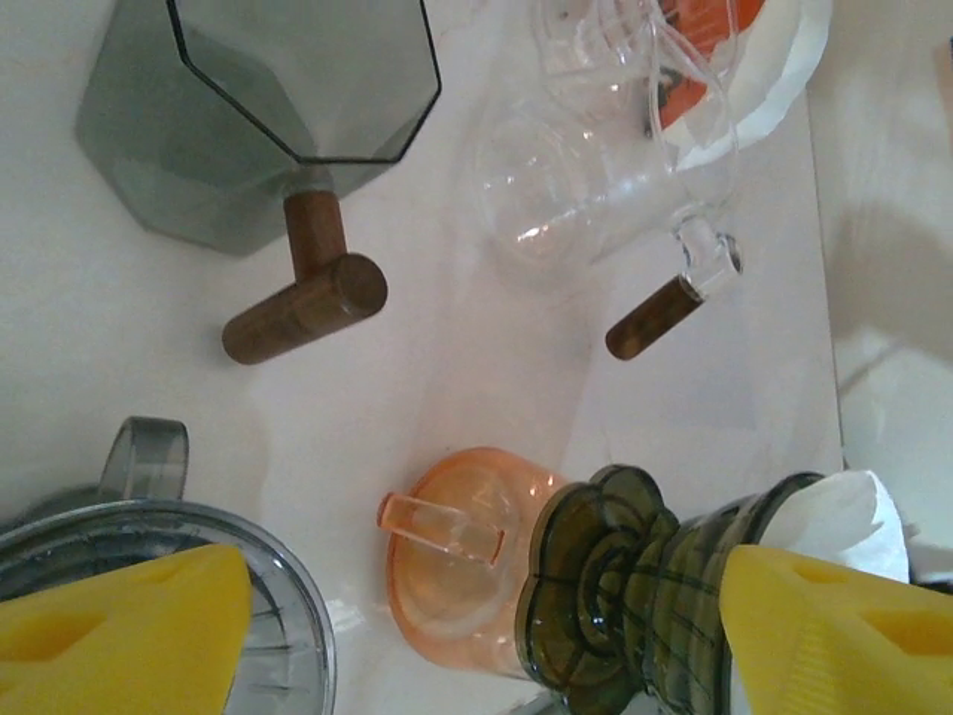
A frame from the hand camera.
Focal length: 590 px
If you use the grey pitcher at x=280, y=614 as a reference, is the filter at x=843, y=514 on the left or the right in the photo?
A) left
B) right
B
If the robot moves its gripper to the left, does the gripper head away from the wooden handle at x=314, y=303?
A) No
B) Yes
A
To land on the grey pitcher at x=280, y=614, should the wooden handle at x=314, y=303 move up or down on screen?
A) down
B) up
A
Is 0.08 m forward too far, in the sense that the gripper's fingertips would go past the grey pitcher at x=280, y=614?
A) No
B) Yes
B
